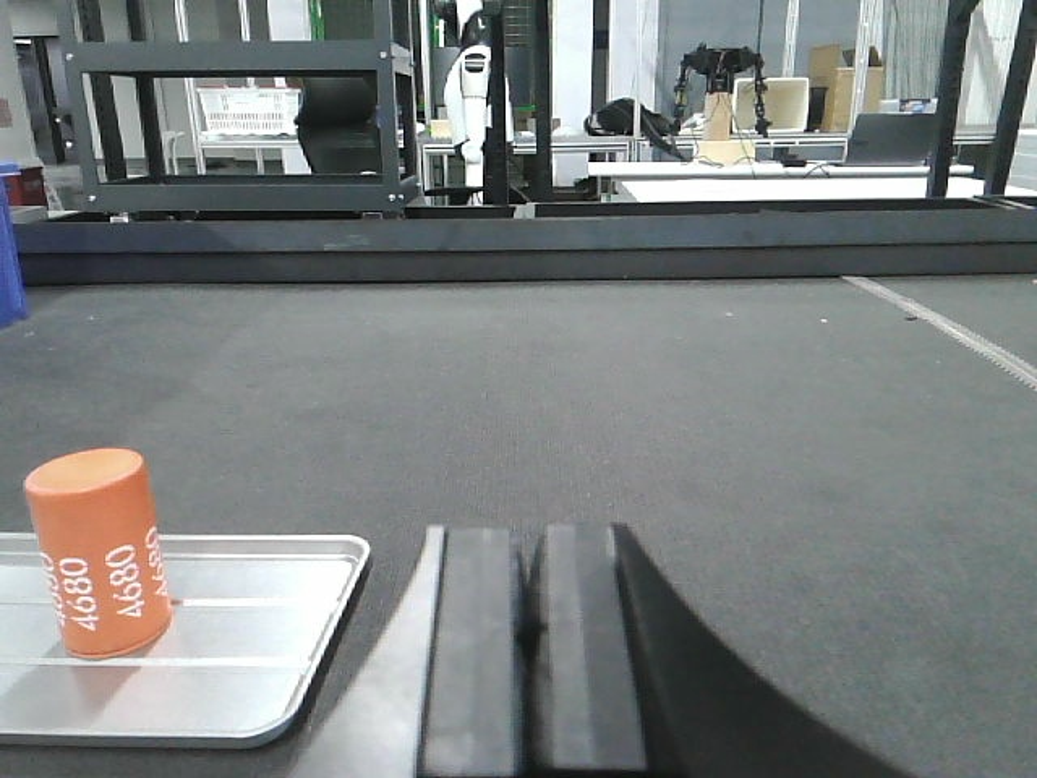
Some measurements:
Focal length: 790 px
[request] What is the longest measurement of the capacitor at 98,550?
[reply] ~0.092 m
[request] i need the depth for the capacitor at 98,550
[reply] ~0.337 m
